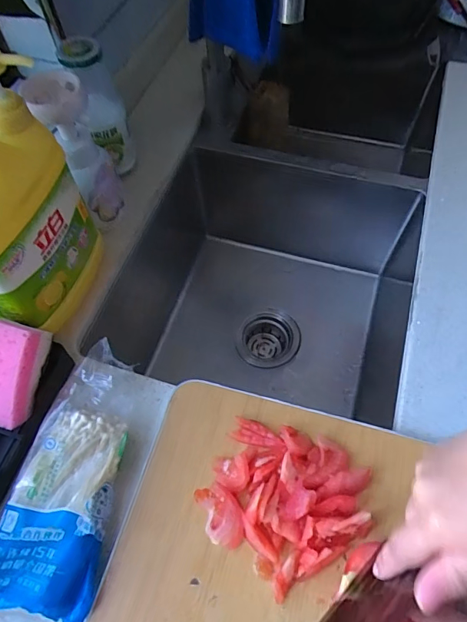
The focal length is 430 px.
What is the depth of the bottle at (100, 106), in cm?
53.8
